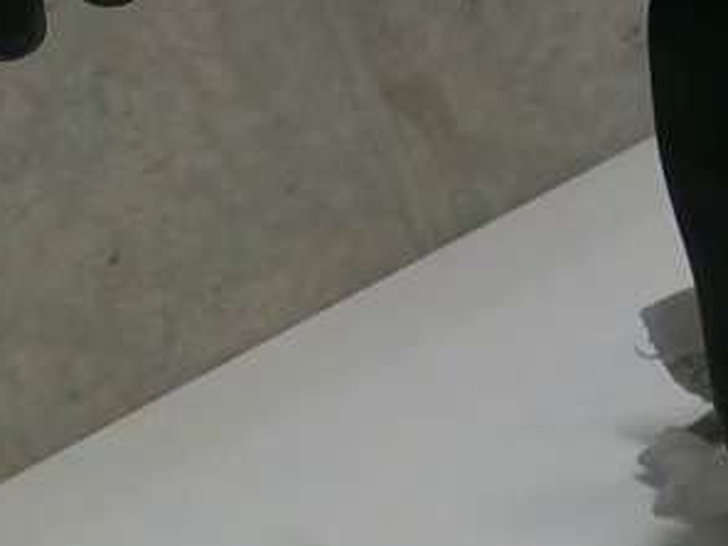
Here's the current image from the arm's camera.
I'd like the distance from the camera to the point at (596,264). Give it in inches.
21.9 inches
Please give distance of the point at (441,394) from the point at (613,370). Give it in inches.
3.5 inches
What's the range from the camera to the point at (534,257) in inches?
24.3 inches
How far is it from the point at (397,316) over to the point at (520,443) in inches?
9.0 inches
